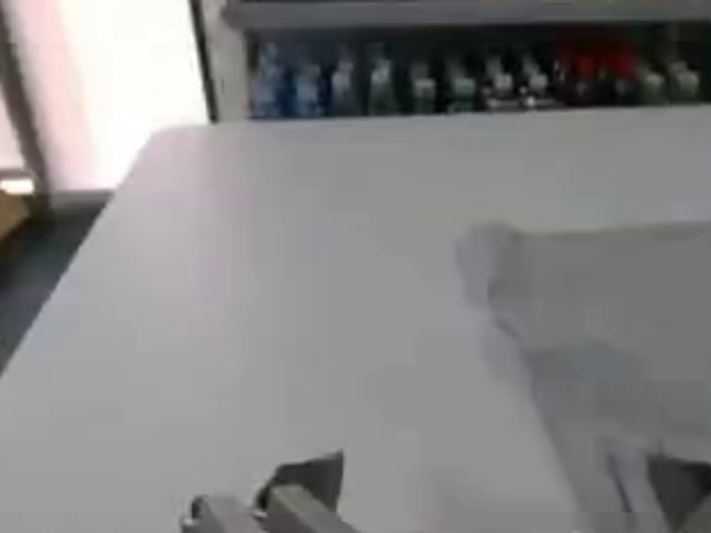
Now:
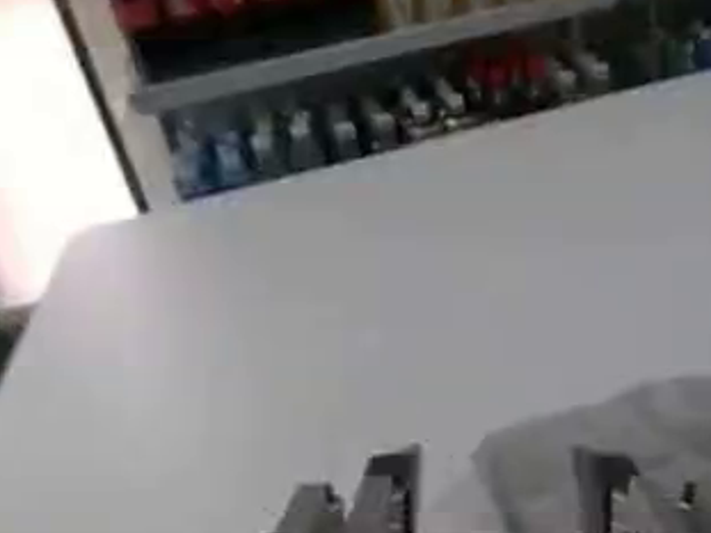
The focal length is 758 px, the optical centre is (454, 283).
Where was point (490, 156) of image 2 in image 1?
[572, 141]
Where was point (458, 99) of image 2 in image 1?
[542, 80]
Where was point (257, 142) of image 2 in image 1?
[337, 81]
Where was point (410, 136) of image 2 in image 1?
[486, 105]
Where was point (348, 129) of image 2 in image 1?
[428, 86]
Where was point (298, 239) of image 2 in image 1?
[371, 180]
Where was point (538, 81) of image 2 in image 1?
[625, 78]
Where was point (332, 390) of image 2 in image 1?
[382, 331]
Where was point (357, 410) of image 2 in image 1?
[403, 355]
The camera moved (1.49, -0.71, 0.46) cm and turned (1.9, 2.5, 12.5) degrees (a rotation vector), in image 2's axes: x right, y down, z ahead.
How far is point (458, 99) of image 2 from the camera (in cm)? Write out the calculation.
Same point in image 1: (542, 80)
Lens distortion: small
With the camera's turn undone = (542, 80) rotated by (-1.9, -2.5, -12.5) degrees = (466, 97)
Shift in x = 466 − 458 = 8 px, too small to triangulate
Estimated depth ≈ 141.3 cm
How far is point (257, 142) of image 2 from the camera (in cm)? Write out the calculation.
Same point in image 1: (337, 81)
Lens distortion: small
With the camera's turn undone = (337, 81) rotated by (-1.9, -2.5, -12.5) degrees = (266, 139)
Shift in x = 266 − 257 = 9 px, too small to triangulate
Estimated depth ≈ 137.5 cm
